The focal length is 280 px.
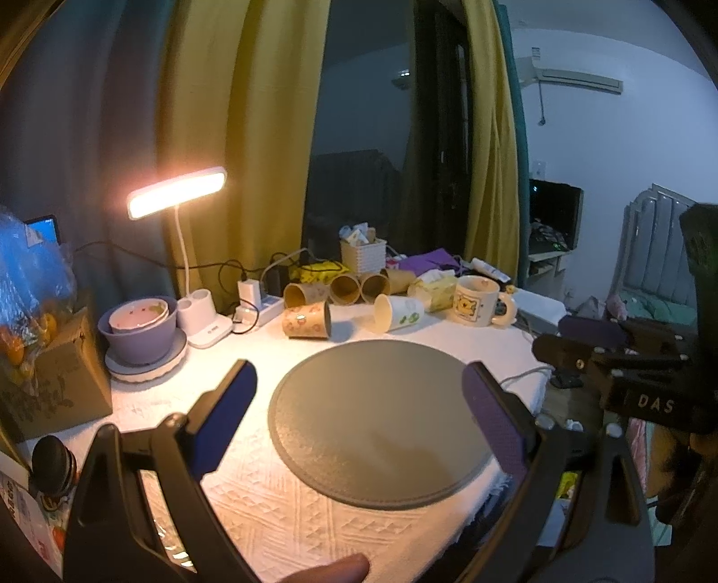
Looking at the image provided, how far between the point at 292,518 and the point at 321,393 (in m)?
0.195

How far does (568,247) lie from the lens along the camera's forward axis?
147.5 centimetres

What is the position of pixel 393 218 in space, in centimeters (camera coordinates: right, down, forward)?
(17.5, -34.6, 129.8)

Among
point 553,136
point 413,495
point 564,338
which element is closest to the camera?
point 564,338

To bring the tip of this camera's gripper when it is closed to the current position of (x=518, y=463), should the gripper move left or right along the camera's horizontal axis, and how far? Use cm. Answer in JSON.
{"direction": "right", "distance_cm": 5.2}

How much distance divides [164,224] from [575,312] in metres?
2.535

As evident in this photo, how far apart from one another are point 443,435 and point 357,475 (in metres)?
0.118

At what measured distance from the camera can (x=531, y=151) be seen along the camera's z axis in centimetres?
170.0

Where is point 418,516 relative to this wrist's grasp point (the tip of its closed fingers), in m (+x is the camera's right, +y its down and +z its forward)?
(0.059, 0.186, 0.063)

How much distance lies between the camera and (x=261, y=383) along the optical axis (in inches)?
15.09

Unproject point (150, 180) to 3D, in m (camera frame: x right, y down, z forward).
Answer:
(-0.358, -0.189, 0.347)

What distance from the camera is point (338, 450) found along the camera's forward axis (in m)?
0.276

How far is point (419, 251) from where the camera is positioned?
4.624 ft

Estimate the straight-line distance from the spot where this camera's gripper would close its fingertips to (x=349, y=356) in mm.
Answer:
335

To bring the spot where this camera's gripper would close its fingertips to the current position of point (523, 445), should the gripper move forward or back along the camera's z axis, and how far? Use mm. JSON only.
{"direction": "back", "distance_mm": 66}

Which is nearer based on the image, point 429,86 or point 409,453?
point 409,453

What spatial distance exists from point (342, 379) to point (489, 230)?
3.658ft

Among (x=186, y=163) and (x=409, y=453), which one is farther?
(x=186, y=163)

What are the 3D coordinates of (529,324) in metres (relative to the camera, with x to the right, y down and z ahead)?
(0.380, 0.076, 0.518)

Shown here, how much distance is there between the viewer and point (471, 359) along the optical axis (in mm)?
441

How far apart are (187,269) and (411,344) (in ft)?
1.457

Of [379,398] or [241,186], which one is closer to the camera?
[379,398]

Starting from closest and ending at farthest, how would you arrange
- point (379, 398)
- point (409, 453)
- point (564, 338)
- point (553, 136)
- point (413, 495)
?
point (564, 338) → point (413, 495) → point (409, 453) → point (379, 398) → point (553, 136)

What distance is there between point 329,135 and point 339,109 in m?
0.126

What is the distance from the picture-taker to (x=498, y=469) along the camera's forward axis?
0.774 feet

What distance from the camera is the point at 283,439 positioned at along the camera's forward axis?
0.286 m

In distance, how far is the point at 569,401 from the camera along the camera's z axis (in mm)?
1110
